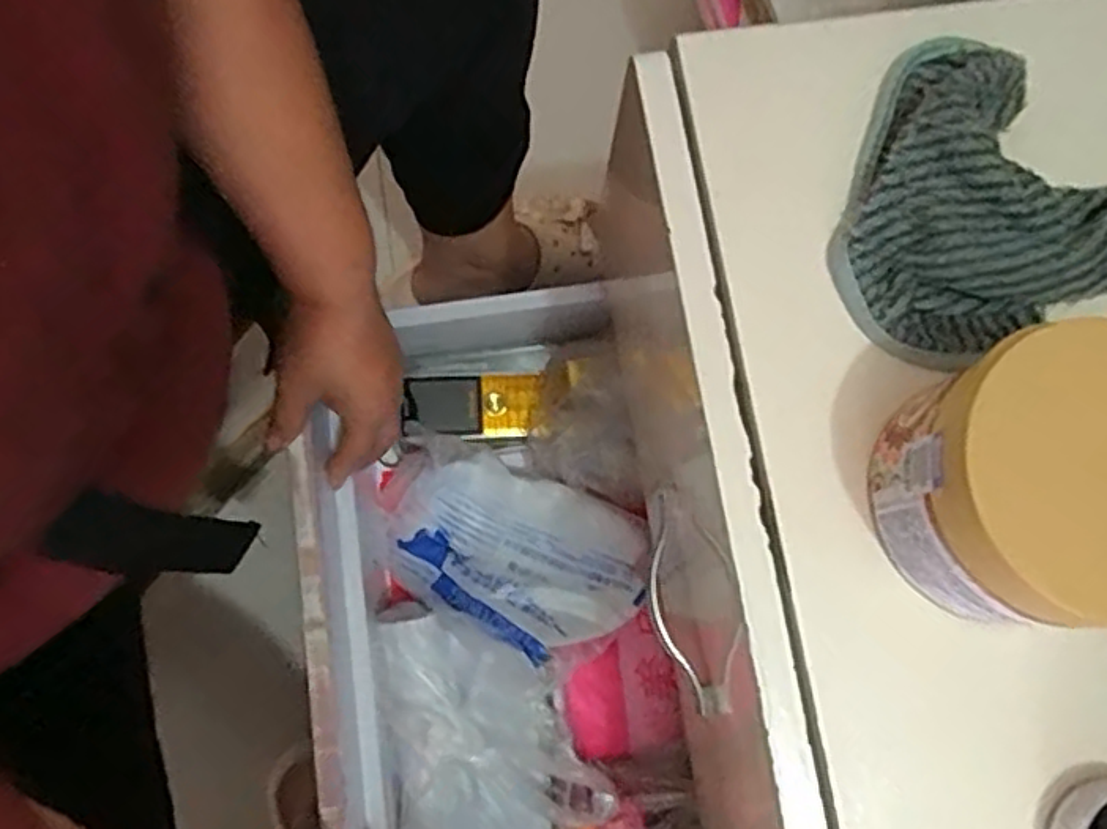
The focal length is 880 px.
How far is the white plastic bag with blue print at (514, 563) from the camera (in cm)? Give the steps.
Edge pixels: (385, 490), (634, 615)
Real span: about 18.7 cm
Span in pixels = sqrt((634 - 385)^2 + (615 - 490)^2) = 279 px
Depth = focal length * real span / span in pixels = 880 * 18.7 / 279 = 59.0 cm
